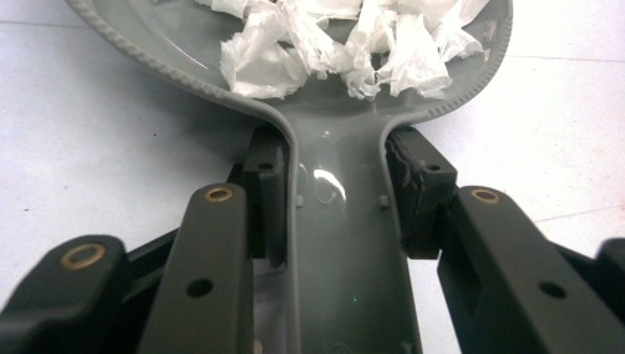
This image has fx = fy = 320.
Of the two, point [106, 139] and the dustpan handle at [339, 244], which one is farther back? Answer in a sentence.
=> I'd go with point [106, 139].
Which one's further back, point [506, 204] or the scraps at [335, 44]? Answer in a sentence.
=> My answer is the scraps at [335, 44].
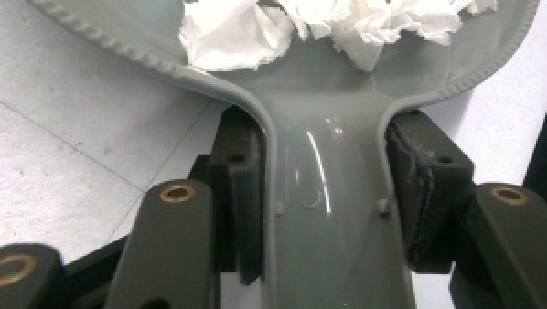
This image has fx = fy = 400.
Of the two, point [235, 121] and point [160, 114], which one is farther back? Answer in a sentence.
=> I'd go with point [160, 114].
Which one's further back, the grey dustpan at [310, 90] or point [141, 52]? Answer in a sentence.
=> My answer is the grey dustpan at [310, 90].
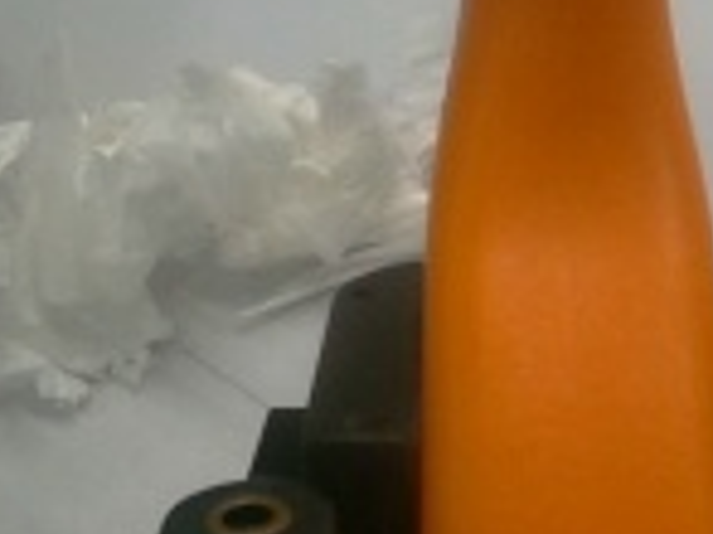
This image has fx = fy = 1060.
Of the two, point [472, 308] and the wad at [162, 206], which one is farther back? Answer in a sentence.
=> I'd go with the wad at [162, 206].
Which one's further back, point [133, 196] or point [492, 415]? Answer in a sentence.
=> My answer is point [133, 196].
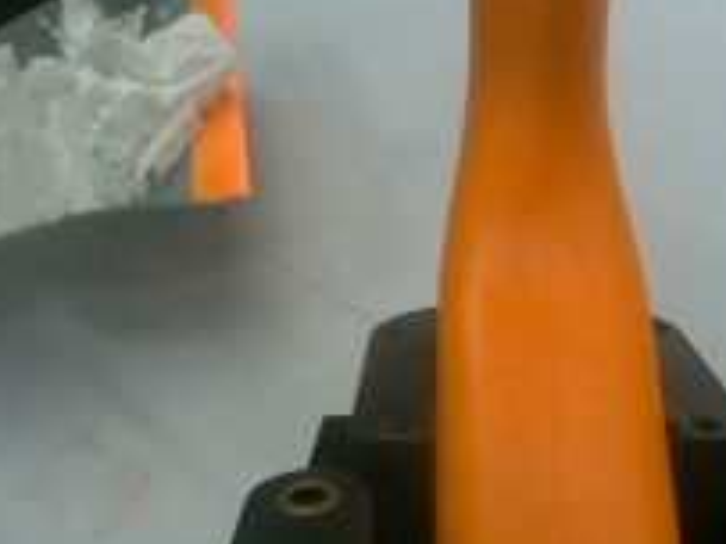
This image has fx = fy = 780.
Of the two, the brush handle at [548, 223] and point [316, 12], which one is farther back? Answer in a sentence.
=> I'd go with point [316, 12].
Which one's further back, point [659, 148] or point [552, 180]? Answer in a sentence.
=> My answer is point [659, 148].
